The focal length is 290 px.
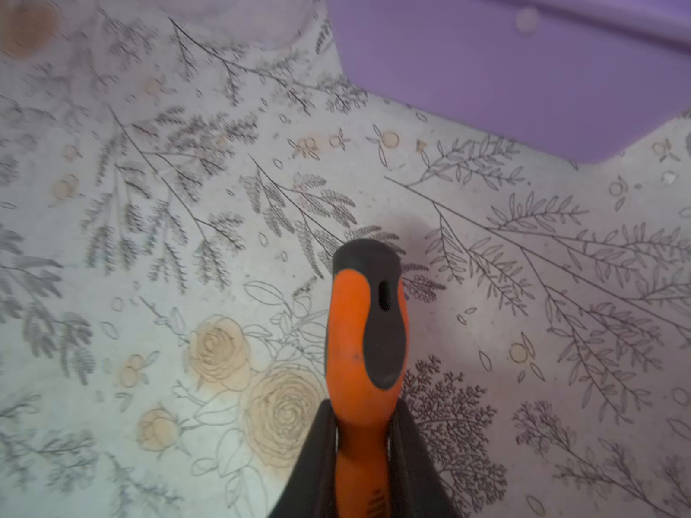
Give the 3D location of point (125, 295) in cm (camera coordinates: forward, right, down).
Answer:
(14.7, -10.4, 1.6)

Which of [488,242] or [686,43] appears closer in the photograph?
[686,43]

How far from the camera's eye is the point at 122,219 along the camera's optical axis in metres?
0.155

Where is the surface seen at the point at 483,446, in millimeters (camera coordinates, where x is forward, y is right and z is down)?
(114, 56, 70)

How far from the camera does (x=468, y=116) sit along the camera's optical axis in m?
0.128

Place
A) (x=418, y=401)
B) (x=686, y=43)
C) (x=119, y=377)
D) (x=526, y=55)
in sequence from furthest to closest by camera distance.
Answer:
1. (x=119, y=377)
2. (x=418, y=401)
3. (x=526, y=55)
4. (x=686, y=43)

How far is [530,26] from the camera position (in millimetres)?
78

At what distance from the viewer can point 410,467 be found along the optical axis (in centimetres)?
6.1

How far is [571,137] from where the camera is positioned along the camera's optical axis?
0.113m

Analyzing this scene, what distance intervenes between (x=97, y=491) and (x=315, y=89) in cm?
19.9

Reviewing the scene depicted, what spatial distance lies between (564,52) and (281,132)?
4.72 inches

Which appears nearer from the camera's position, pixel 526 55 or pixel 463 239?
pixel 526 55

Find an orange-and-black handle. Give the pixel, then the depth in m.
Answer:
[359,340], 0.079 m

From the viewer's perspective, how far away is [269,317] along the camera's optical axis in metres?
0.135

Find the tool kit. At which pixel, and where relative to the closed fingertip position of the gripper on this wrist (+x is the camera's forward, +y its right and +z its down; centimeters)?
(539,80), offset (-0.1, 6.1, -10.6)

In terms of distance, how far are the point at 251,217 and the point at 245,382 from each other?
0.071m

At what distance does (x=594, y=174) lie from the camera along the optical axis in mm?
125

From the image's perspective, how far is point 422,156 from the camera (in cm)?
13.8

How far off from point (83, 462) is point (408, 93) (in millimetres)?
211
